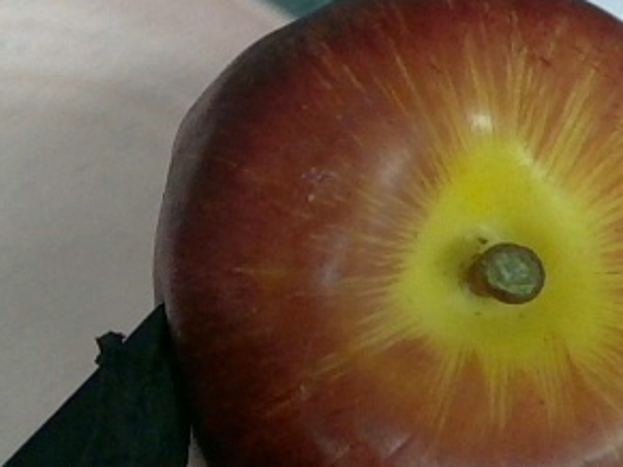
the apple at [459, 296] depth value - 9 cm.
the spot at [467, 71] camera depth - 9 cm.
the spot at [223, 189] z-depth - 9 cm.
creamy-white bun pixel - Not found.
